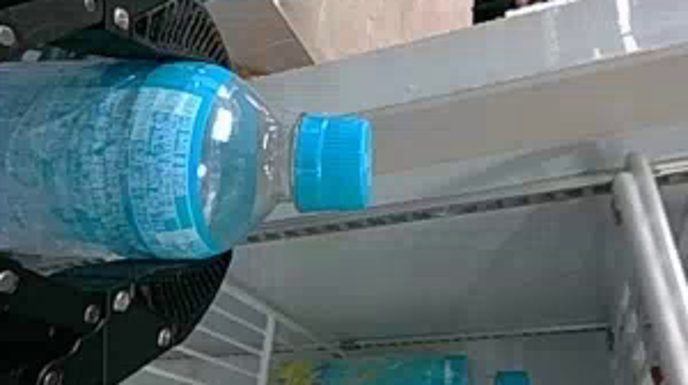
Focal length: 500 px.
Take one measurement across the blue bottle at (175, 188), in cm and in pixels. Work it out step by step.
Real size ≈ 5.9 cm
Edge pixels: (175, 63), (175, 257)
Size in pixels = 257 - 63 = 194 px
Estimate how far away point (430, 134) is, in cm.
23.1
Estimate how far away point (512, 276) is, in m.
0.374
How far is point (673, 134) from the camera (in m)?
0.227
